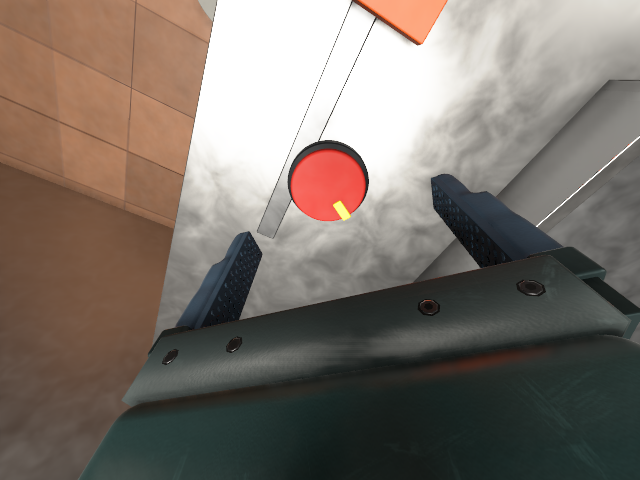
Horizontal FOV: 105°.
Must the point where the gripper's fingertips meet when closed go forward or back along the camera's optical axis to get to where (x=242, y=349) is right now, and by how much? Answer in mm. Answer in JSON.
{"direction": "back", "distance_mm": 88}

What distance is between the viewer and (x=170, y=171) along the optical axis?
4.144 feet

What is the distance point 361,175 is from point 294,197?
0.305 ft

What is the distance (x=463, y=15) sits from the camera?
25.4cm

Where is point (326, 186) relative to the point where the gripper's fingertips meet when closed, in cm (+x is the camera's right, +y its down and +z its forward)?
(-0.2, -5.8, 17.3)

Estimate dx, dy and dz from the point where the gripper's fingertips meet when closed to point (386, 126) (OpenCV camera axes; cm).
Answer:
(7.4, -13.2, 16.2)

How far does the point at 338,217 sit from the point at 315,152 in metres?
0.09

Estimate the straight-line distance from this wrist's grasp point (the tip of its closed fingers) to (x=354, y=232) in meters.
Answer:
0.26

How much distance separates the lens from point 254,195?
37.2cm

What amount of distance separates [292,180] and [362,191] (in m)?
0.09

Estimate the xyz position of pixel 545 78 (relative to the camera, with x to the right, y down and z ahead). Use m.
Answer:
(0.257, -0.184, 0.282)

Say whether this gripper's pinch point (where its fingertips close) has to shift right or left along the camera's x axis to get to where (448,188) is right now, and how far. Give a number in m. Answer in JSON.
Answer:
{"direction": "right", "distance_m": 0.051}

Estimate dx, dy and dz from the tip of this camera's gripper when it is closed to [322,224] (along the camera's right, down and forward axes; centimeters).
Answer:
(-0.7, -1.2, 24.4)

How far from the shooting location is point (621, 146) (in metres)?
0.24

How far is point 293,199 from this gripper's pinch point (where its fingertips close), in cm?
19.8

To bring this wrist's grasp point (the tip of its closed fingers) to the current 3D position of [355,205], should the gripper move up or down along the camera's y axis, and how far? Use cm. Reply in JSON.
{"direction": "up", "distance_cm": 3.5}

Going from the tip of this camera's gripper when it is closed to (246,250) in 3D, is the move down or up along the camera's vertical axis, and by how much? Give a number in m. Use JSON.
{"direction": "down", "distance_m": 0.019}

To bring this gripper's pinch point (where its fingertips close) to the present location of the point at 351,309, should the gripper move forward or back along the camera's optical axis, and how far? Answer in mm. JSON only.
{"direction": "back", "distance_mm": 89}

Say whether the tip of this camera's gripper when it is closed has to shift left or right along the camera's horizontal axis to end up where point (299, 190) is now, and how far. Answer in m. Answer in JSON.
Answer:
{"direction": "left", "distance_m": 0.038}

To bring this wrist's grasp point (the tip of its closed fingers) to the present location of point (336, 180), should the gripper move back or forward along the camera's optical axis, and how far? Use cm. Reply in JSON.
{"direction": "forward", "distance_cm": 16.8}
